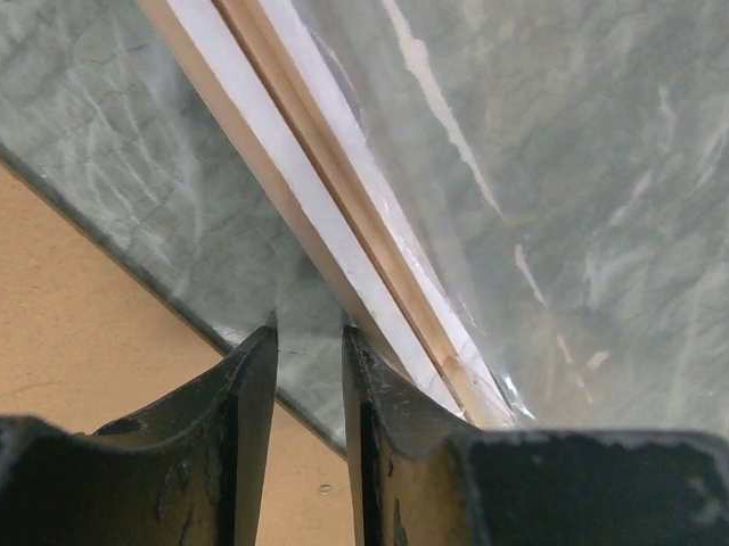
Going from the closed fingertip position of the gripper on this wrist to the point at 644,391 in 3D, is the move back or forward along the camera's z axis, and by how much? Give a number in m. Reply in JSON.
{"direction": "forward", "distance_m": 0.050}

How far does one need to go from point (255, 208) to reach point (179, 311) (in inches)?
1.54

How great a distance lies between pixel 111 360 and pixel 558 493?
14.2 centimetres

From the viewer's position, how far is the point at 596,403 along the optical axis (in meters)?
0.196

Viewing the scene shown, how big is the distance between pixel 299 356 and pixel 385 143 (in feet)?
0.233

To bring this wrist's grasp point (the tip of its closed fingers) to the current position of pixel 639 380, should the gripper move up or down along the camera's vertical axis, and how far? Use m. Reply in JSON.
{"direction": "down", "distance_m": 0.023}

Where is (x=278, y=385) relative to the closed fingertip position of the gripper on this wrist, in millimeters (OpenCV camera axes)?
(-11, 18, 12)

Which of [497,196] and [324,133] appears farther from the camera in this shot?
[497,196]

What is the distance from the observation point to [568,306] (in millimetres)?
170

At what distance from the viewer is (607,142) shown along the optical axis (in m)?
0.144

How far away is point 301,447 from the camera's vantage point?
0.174 metres

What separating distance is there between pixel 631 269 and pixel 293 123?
4.75 inches

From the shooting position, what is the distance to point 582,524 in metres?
0.031

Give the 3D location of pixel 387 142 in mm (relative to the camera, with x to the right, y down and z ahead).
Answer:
(6, -34, 130)

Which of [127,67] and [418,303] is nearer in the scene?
[127,67]

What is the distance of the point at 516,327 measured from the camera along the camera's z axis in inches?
6.67

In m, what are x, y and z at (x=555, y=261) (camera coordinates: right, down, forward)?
(0.060, -0.004, 0.160)

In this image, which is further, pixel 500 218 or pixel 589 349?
pixel 589 349

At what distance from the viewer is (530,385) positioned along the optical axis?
0.184 meters

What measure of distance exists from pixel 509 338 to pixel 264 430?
0.091 meters

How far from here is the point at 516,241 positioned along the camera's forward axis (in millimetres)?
153

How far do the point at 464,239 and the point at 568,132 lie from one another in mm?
41

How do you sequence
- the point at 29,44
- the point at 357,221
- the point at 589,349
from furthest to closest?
1. the point at 589,349
2. the point at 357,221
3. the point at 29,44

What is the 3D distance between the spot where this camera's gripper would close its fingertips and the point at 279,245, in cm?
2.9

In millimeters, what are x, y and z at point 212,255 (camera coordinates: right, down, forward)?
(-42, -5, 134)

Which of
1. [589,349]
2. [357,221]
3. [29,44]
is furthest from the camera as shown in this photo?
[589,349]

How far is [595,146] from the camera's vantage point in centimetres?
14.4
